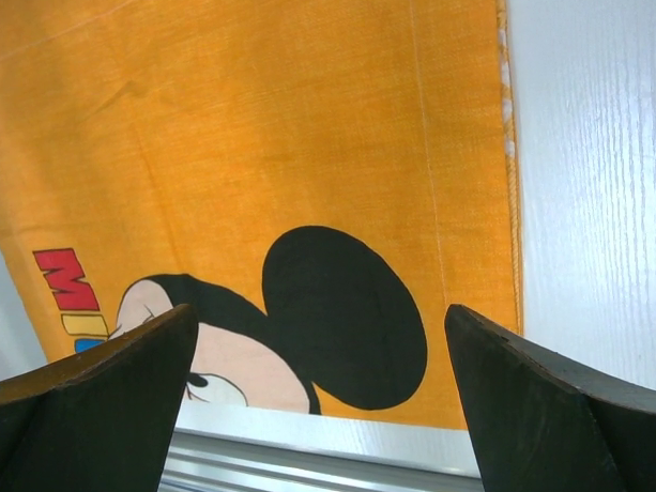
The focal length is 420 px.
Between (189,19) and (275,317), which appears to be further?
(275,317)

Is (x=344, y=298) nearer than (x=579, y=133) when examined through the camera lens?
No

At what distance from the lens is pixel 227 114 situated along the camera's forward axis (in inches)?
12.44

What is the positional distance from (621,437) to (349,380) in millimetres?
306

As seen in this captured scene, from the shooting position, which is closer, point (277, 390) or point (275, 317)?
point (275, 317)

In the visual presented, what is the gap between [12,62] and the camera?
392mm

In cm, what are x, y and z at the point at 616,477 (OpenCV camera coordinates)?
(4.4, 3.6, 6.3)

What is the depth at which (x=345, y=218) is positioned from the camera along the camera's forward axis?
0.307 metres

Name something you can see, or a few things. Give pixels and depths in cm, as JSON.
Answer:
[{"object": "placemat", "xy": [310, 133], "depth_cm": 29.5}]

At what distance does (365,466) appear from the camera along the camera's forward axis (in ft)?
1.267

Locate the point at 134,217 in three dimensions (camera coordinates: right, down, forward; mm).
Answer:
(-181, -26, 391)

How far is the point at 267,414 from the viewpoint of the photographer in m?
0.413

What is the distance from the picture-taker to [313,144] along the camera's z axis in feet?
0.976

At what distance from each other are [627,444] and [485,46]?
23.1 centimetres

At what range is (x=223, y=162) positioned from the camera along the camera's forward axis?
33.2cm

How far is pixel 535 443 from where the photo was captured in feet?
0.284

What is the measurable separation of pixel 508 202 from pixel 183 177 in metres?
0.253

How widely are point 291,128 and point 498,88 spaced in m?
0.137
